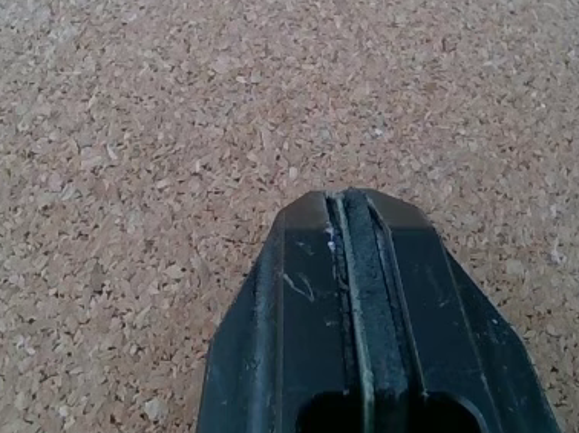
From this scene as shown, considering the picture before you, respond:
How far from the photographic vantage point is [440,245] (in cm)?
8.0

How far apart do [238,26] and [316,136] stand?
34 millimetres

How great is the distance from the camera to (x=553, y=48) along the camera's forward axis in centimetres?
13.7

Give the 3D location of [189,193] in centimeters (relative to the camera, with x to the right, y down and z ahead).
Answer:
(-1.8, -0.4, 11.0)

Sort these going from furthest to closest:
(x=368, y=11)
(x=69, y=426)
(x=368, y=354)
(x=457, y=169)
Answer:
(x=368, y=11)
(x=457, y=169)
(x=69, y=426)
(x=368, y=354)

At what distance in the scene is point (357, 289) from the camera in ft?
0.234

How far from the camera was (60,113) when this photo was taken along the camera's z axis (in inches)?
4.59

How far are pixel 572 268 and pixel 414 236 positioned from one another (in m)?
0.044

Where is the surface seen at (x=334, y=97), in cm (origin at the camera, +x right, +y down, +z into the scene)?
(0.9, -2.5, 12.4)

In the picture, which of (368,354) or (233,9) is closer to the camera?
(368,354)

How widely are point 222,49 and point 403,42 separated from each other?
0.041m

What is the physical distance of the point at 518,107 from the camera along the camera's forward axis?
0.415ft

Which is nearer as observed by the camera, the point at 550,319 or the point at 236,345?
the point at 236,345

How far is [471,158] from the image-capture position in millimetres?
119

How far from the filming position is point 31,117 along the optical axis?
11.6 cm

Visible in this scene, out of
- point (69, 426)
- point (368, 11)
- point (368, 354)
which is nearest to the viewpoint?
point (368, 354)

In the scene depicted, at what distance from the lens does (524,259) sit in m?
0.109

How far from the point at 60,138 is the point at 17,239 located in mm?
22

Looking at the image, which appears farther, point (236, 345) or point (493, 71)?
point (493, 71)

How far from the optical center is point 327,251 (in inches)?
3.10

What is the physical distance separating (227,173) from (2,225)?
4.0 cm

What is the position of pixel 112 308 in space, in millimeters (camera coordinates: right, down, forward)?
(-28, 15, 99)
